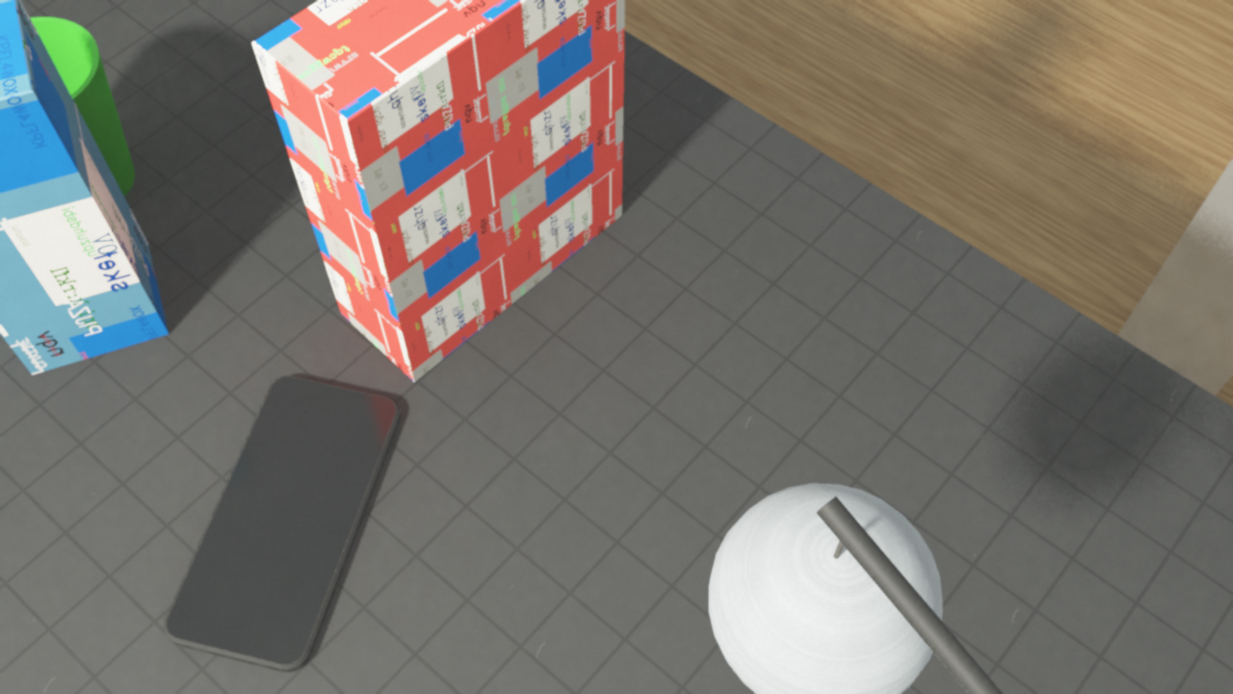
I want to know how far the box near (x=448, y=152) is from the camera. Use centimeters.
I'd estimate 57.1 cm.
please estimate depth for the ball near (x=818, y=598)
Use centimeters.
About 33.0 cm.
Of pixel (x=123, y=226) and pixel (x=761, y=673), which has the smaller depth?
pixel (x=761, y=673)
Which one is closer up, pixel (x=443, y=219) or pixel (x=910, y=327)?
Pixel (x=443, y=219) is the nearer one.
